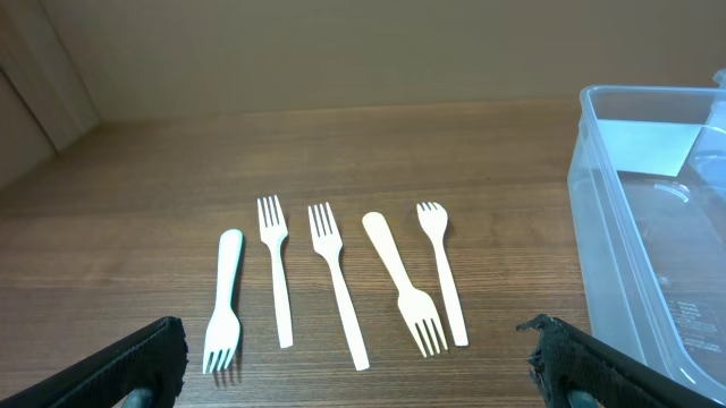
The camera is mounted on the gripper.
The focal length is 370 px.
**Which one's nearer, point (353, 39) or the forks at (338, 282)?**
the forks at (338, 282)

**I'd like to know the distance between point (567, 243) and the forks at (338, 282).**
20.9cm

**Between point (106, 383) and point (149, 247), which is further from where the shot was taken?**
point (149, 247)

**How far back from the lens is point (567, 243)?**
33.0cm

